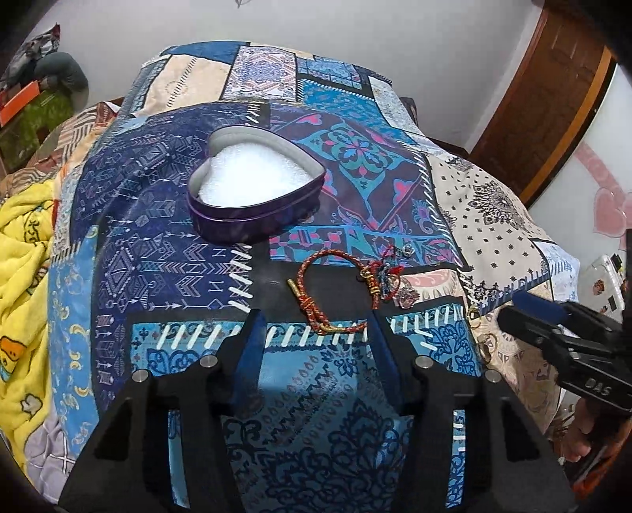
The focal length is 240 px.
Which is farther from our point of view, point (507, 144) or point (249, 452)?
point (507, 144)

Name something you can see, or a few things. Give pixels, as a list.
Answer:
- yellow blanket (24, 276)
- purple heart-shaped tin (253, 197)
- red braided bracelet (316, 284)

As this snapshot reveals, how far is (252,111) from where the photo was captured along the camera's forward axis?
22.5 centimetres

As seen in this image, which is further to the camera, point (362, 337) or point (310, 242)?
point (310, 242)

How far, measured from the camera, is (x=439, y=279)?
0.621ft

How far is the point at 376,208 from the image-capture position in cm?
22.3

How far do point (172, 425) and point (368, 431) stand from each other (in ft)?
0.334

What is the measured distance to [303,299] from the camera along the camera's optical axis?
0.463 feet

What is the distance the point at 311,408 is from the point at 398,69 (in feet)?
5.717

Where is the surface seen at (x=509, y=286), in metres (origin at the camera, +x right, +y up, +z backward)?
(0.189, -0.032, -0.182)

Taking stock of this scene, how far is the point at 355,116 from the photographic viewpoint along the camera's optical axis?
0.488 meters

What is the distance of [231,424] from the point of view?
91mm

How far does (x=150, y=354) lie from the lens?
4.01 inches

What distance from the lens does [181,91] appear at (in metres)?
0.369

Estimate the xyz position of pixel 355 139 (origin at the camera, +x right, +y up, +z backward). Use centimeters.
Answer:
(4.3, 12.9, -25.0)

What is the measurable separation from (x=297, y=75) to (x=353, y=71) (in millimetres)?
210

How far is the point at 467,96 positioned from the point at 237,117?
2036 millimetres

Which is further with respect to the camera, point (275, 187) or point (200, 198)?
point (275, 187)
